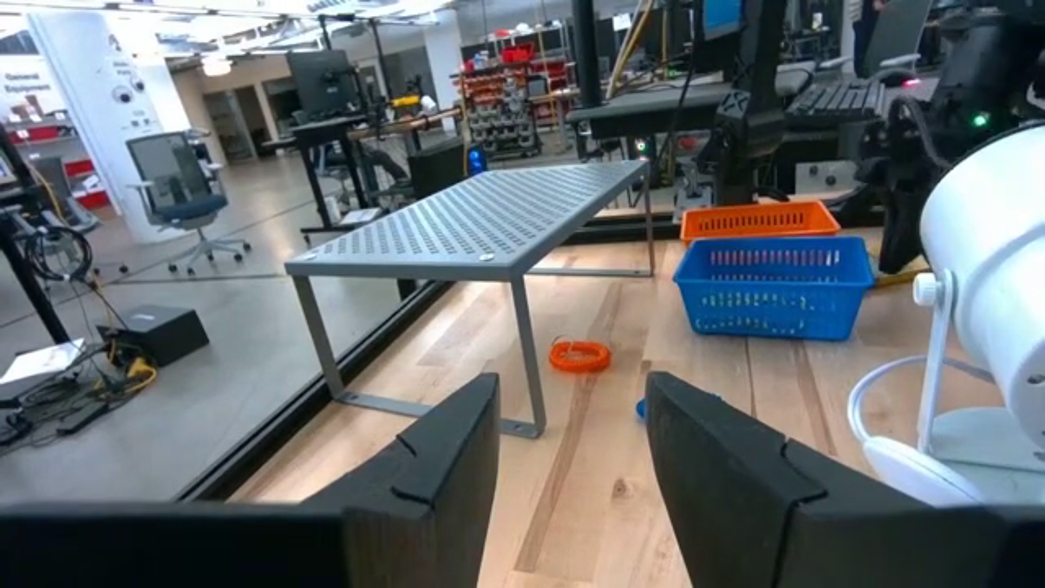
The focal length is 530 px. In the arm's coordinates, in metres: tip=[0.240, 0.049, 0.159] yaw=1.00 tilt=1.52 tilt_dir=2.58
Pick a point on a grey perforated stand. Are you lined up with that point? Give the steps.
Grey perforated stand: at (477, 234)
Going straight down, the gripper lands: below the picture
Gap right in the picture ~ -0.059 m
Gap up in the picture ~ 0.302 m
Picture right, in the arm's axes = (cos(yaw), sin(yaw)) = (cos(1.00), sin(1.00)) = (0.540, 0.841)
Picture up, in the arm's axes = (-sin(yaw), cos(yaw)) = (-0.841, 0.540)
Move = gap right * picture right + gap up * picture up = -0.059 * (0.540, 0.841) + 0.302 * (-0.841, 0.540) = (-0.286, 0.113) m
Goal = tip + move = (0.240, 0.049) + (-0.286, 0.113) = (-0.046, 0.162) m
Distance to move = sqrt((-0.286)**2 + 0.113**2) = 0.308 m
Lined up (within 0.02 m)? 0.308 >= 0.02, so no
